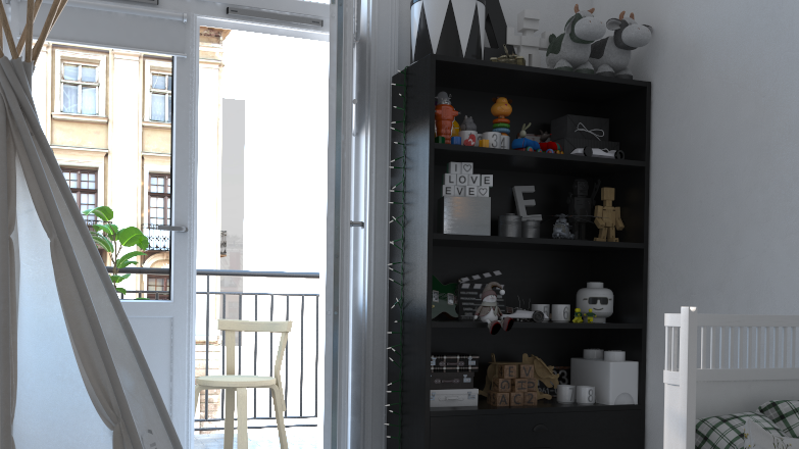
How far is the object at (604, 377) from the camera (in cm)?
350.0
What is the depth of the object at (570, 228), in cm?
342.4
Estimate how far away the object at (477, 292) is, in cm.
343.4
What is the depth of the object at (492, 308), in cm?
315.4
